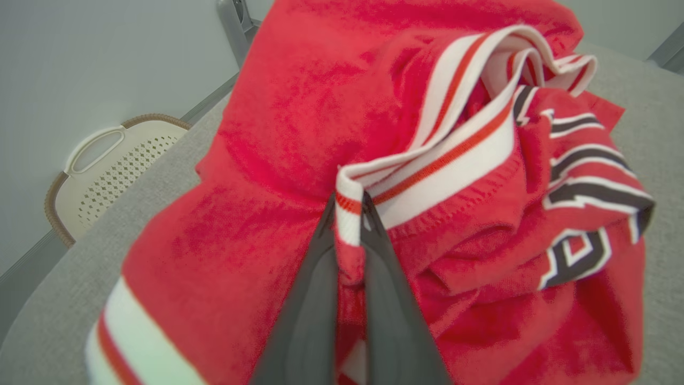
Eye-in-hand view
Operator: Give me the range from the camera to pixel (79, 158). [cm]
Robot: 46.5cm.
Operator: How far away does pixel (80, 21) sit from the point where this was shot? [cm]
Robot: 40.3cm.
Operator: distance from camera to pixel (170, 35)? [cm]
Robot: 52.5cm.
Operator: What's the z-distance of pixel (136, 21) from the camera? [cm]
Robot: 46.4cm.
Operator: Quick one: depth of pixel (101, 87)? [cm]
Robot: 46.8cm.
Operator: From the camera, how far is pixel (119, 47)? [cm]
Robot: 46.2cm.
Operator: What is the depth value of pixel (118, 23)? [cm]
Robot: 44.4cm.
